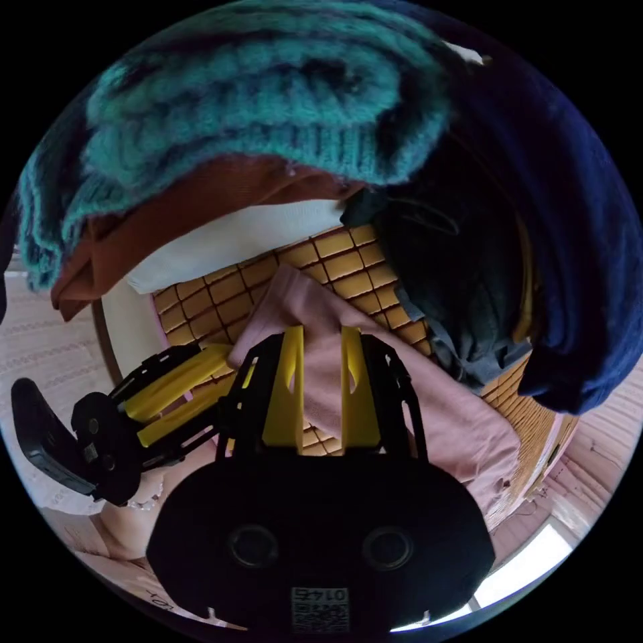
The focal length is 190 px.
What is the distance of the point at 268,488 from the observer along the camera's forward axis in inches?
1.56

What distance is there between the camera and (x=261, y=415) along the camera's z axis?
6.6cm

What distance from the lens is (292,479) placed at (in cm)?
4.2

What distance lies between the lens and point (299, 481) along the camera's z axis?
4.2 centimetres

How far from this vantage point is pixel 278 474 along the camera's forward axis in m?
0.04

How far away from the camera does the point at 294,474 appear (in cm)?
4.4
